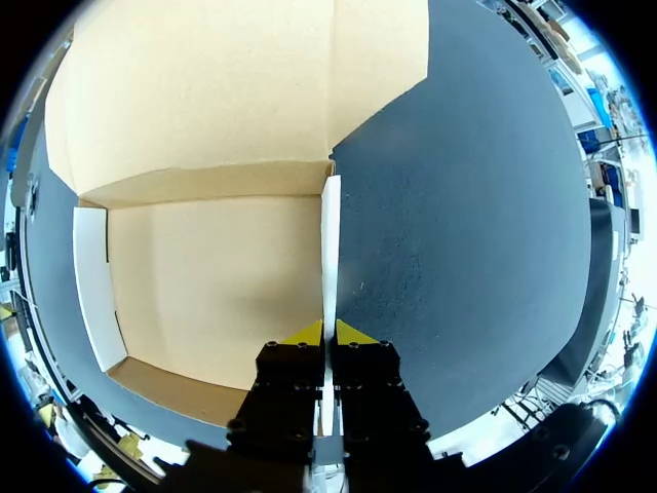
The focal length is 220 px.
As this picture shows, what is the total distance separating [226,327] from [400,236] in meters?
0.13

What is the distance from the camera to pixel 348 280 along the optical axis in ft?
0.44

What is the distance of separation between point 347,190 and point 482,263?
121mm

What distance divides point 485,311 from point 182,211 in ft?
0.81

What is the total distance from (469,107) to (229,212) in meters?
0.21

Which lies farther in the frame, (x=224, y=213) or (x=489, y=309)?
(x=489, y=309)

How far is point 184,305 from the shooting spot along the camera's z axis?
4.87 inches

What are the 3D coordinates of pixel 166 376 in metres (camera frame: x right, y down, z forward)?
(-0.142, 0.112, 0.122)

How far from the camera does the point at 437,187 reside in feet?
0.44

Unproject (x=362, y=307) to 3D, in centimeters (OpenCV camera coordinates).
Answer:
(2.1, 3.9, 13.5)

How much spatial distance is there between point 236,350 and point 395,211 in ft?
0.47

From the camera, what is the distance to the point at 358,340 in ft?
0.29

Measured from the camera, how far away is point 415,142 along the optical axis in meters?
0.13

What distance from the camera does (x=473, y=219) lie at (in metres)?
0.14

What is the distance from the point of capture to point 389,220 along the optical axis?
132 millimetres

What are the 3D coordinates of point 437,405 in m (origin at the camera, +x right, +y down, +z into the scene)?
(0.104, 0.153, 0.149)

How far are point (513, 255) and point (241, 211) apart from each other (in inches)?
8.78

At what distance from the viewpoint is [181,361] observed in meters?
0.13

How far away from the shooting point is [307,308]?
0.434 feet
